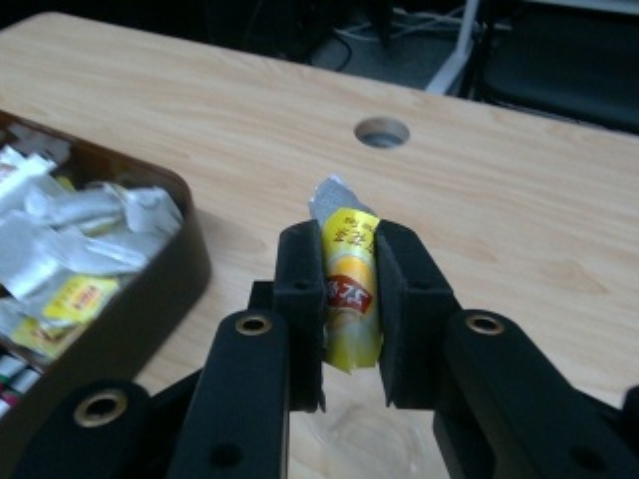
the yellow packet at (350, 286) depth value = 9 cm.
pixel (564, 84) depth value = 76 cm.
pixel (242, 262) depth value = 30 cm.
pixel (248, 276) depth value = 29 cm.
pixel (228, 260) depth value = 30 cm.
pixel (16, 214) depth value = 26 cm.
